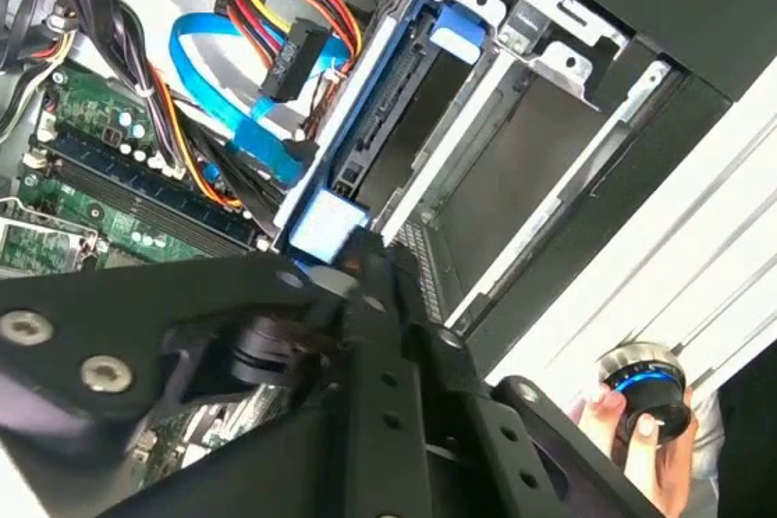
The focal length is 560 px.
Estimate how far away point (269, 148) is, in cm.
16.4
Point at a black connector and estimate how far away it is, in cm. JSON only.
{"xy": [291, 68], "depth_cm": 16.0}
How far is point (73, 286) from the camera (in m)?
0.080
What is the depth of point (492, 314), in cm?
21.0
